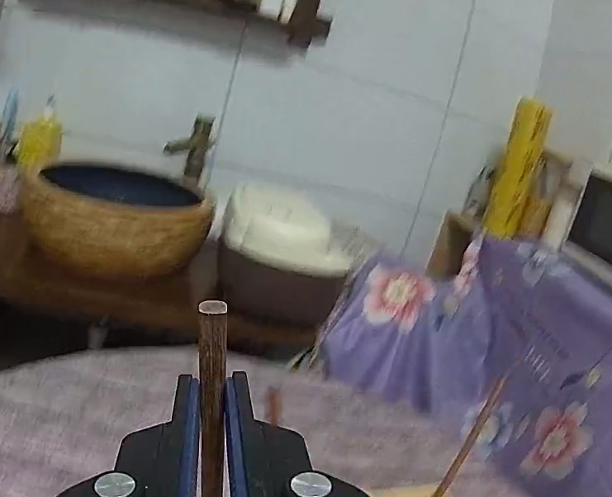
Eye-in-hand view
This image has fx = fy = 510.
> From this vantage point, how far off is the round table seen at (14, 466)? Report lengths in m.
0.40
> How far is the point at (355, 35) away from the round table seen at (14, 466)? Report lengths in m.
1.19
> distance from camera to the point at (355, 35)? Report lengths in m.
1.22
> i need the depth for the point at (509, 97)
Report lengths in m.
1.39
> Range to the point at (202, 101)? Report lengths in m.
1.18
